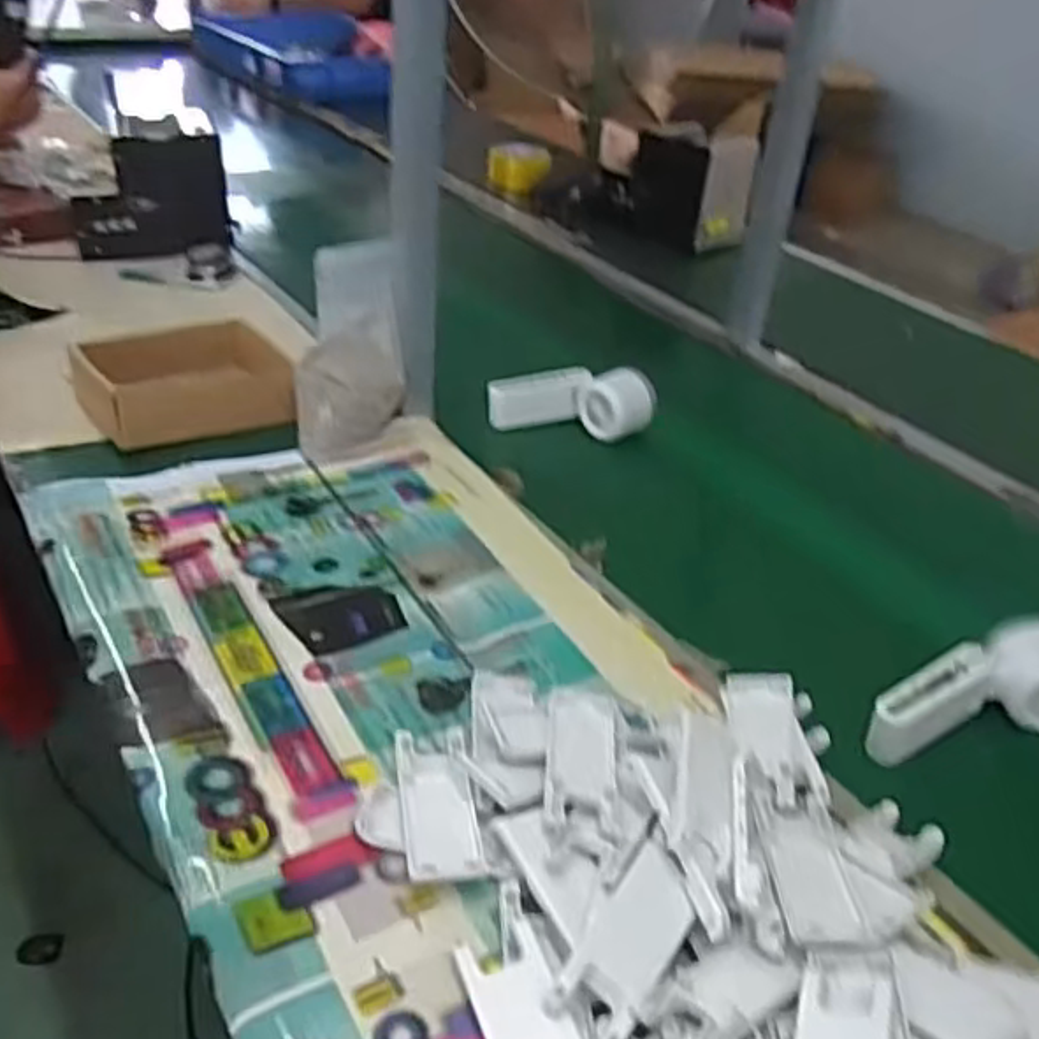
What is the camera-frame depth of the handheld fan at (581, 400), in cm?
96.3
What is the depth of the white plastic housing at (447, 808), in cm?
54.6
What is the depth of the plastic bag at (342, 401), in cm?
87.0
